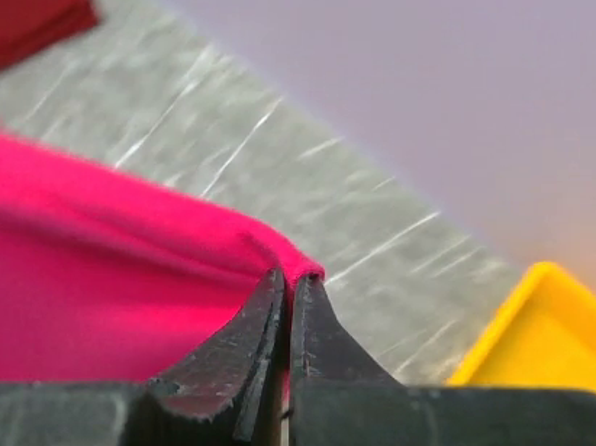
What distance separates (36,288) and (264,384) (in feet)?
0.515

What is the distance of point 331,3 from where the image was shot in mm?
586

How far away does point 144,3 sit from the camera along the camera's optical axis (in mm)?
767

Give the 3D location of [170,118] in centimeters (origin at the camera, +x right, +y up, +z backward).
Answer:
(-15.3, 12.7, -68.7)

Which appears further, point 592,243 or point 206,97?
point 206,97

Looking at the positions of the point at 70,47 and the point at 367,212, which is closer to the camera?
the point at 367,212

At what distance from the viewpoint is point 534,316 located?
62.8 cm

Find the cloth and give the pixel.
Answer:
(12, 259)

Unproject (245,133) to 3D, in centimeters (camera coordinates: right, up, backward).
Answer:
(-6.3, 10.8, -69.3)

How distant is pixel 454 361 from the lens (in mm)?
599

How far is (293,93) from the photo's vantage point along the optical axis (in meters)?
0.723

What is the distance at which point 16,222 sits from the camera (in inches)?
8.08

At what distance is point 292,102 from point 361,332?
1.008 feet

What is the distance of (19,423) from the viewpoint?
33mm

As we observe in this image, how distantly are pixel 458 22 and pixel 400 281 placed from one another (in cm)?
27.8

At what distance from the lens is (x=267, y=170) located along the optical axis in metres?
0.673

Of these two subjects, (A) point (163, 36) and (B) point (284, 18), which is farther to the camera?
(A) point (163, 36)

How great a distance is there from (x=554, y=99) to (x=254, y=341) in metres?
0.475
